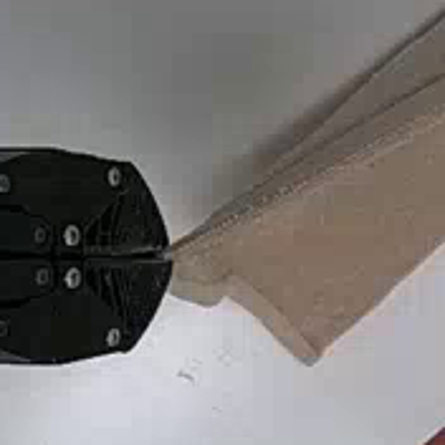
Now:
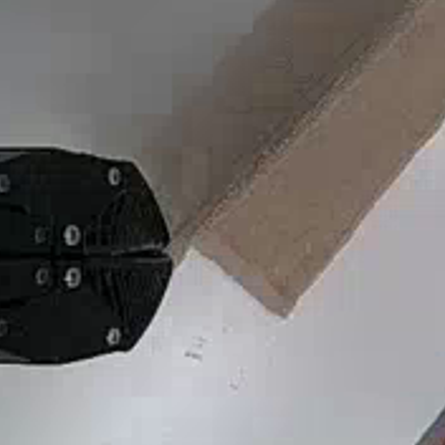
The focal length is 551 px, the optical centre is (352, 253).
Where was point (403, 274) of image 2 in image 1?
[402, 330]
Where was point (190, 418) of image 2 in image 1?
[173, 434]
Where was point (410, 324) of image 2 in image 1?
[399, 377]
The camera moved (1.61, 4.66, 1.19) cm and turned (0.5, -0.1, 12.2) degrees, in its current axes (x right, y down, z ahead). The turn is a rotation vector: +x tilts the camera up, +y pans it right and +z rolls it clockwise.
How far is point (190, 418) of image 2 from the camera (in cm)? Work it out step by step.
In image 1: (173, 434)
Lens distortion: small
Corrected for the turn = (173, 434) rotated by (-0.5, 0.1, -12.2) degrees = (216, 473)
Parallax in y = 473 - 418 = 55 px
Pixels from centre = 473 - 253 = 220 px
Depth = (focal length · move down - pixels from centre · move ahead) / parallax = (551 · 4.66 - 220 · 1.19) / 55 = (2567.66 - 261.8) / 55 = 2305.86 / 55 = 41.9 cm
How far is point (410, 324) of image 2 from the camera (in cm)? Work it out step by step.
In image 1: (399, 377)
Lens distortion: small
Corrected for the turn = (399, 377) rotated by (-0.5, 0.1, -12.2) degrees = (426, 369)
Parallax in y = 369 - 324 = 45 px
Pixels from centre = 369 - 253 = 116 px
Depth = (focal length · move down - pixels from centre · move ahead) / parallax = (551 · 4.66 - 116 · 1.19) / 45 = (2567.66 - 138.04) / 45 = 2429.62 / 45 = 54.0 cm
